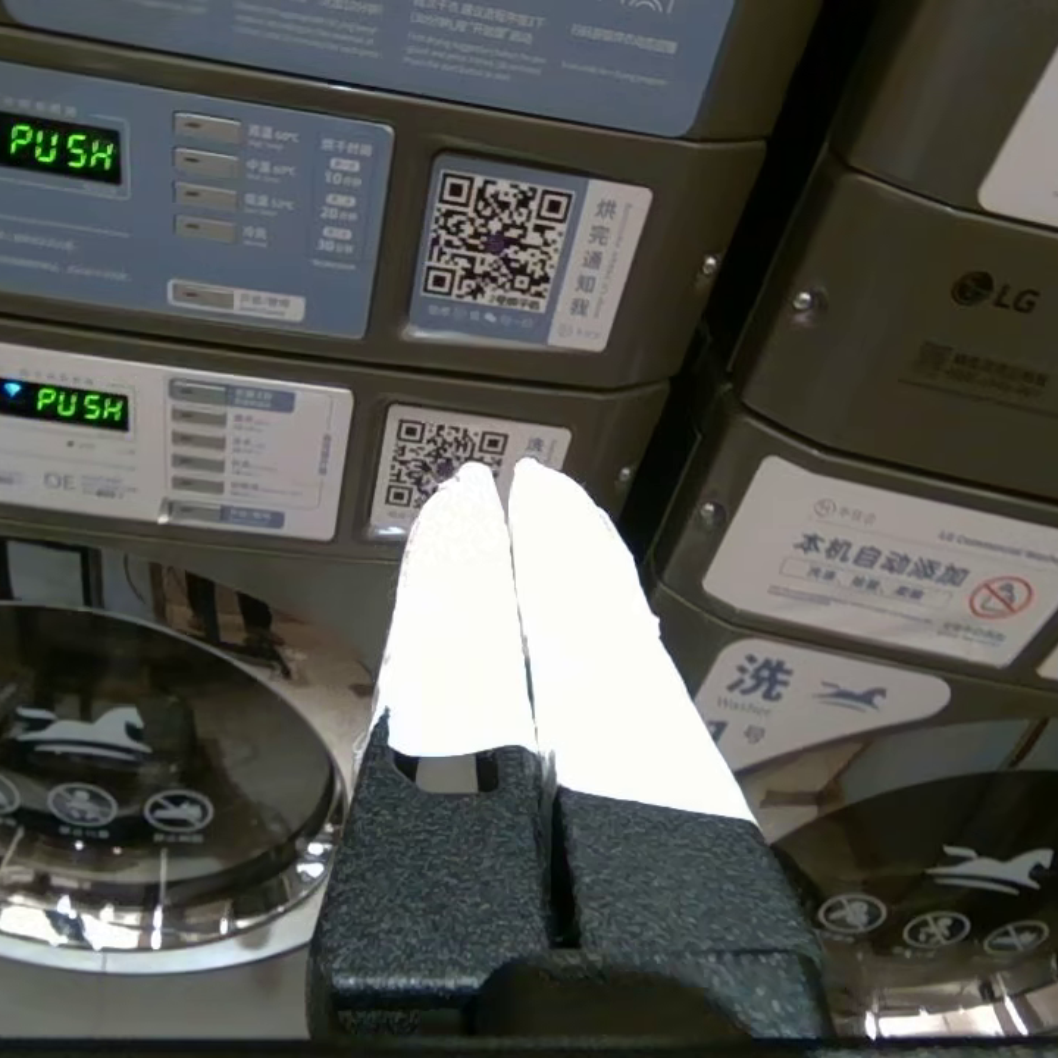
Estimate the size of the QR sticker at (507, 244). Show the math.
Actual size ≈ 6.3 cm
Opposite edges: (430, 230), (562, 254)
Size in pixels = √((562 - 430)² + (254 - 230)²) = 134 px
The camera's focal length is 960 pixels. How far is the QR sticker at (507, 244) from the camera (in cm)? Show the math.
Depth = focal length × actual size / size in pixels = 960 × 6.3 / 134 = 45.1 cm
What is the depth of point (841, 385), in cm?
47.7
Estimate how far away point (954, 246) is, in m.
0.423
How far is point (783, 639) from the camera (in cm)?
59.0
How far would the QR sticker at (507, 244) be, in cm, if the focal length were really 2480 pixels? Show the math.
Depth = focal length × actual size / size in pixels = 2480 × 6.3 / 134 = 116.6 cm
